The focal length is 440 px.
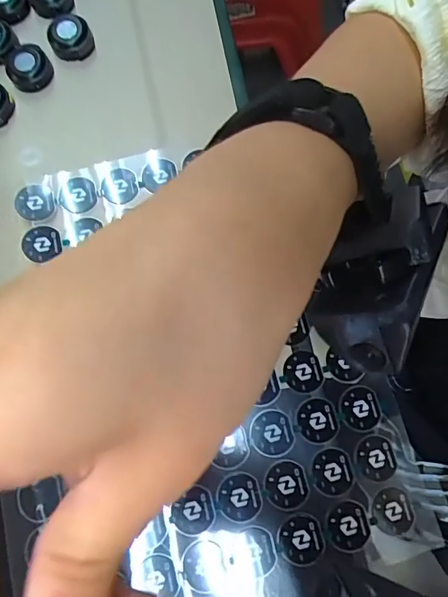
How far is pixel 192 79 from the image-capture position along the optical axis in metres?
0.313

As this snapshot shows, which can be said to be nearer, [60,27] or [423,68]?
[423,68]

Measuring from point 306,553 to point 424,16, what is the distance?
266 millimetres

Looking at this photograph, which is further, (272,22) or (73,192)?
(272,22)

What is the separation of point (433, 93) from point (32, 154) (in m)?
0.243

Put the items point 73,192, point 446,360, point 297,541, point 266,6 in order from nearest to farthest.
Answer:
point 297,541 → point 73,192 → point 446,360 → point 266,6

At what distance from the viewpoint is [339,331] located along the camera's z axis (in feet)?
0.463

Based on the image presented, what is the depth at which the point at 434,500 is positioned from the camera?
332mm

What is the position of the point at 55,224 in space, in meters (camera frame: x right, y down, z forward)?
(-0.107, -0.047, 0.279)

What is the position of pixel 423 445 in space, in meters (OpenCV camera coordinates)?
(0.170, 0.125, 0.371)

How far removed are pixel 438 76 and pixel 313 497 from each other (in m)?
0.218

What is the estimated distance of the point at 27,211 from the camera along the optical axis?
0.914 feet

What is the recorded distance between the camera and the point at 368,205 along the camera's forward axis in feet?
0.436

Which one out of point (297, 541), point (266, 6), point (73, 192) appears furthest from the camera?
point (266, 6)

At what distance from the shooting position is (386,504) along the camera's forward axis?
0.248 meters

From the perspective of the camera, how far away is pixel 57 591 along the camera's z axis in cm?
8.2

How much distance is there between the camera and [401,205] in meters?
0.144

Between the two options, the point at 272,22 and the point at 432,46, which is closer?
the point at 432,46

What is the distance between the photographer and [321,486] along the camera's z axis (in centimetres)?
24.7

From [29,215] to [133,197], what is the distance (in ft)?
0.220

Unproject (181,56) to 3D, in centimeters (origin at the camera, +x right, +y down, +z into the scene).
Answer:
(-3.2, -18.0, 32.4)

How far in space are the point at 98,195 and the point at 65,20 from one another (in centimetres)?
12.6

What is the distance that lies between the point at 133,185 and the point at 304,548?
0.239m
